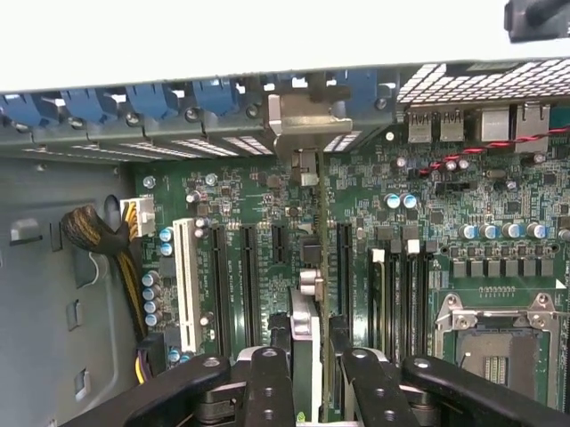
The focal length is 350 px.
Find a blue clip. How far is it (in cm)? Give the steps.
Location: (215, 93)
Edges: (196, 99), (237, 94)
Size in the image = sqrt((237 - 196)^2 + (99 - 94)^2) = 41 px
Physical size: about 1.2 cm
Depth = focal length * physical size / size in the image = 350 * 1.2 / 41 = 10.2 cm
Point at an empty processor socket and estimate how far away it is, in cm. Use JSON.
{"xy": [503, 348], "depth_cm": 22.1}
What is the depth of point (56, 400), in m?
0.166
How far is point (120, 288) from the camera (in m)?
0.224
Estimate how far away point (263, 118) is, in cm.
11.4
